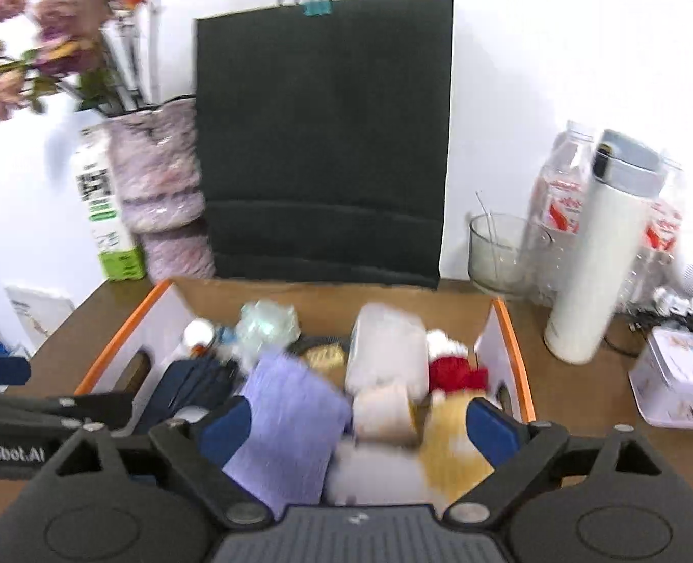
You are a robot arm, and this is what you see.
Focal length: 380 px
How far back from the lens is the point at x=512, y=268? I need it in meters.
Somewhere near 0.324 metres.
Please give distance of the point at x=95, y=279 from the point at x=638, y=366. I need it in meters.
I get 0.912 metres.
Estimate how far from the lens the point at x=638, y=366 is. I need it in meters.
Approximately 0.293 metres.
